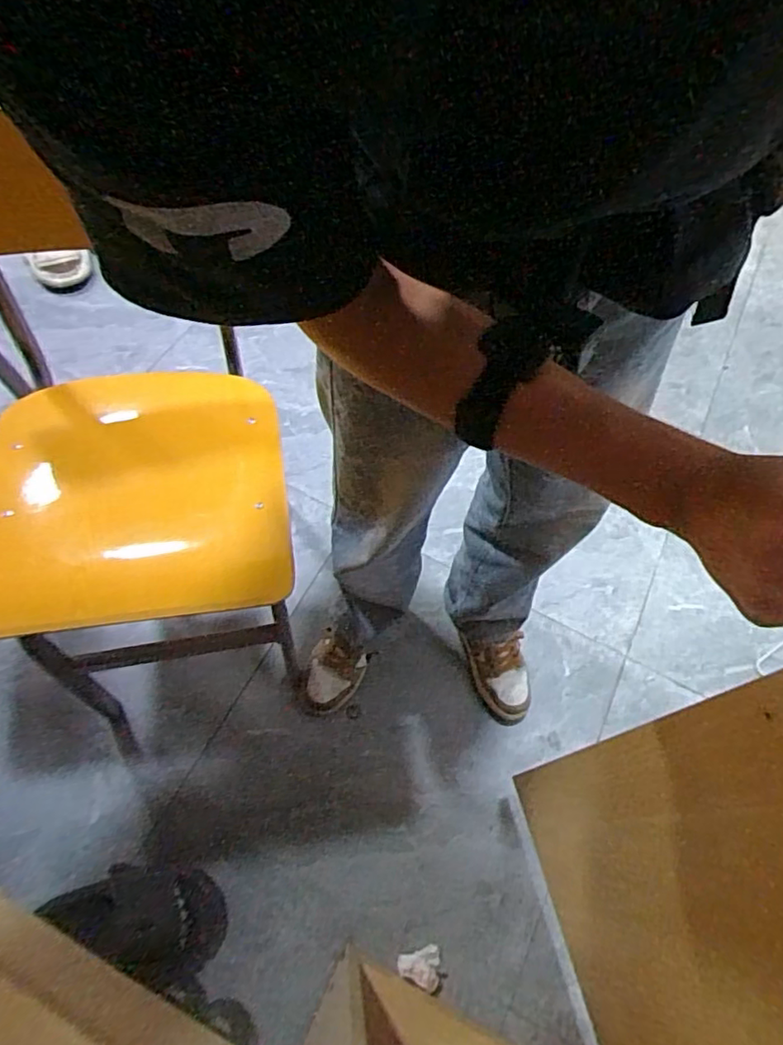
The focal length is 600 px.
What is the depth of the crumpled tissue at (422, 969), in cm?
88.4
